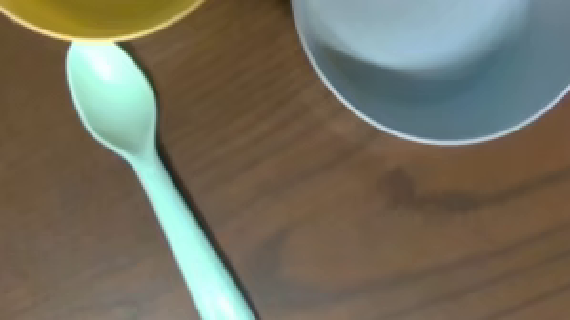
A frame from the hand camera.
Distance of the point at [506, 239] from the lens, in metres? 0.293 m
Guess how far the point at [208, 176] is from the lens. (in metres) 0.277 m
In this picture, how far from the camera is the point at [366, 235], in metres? 0.286 m
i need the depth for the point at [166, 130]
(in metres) 0.274 m
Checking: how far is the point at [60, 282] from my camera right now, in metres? 0.271 m
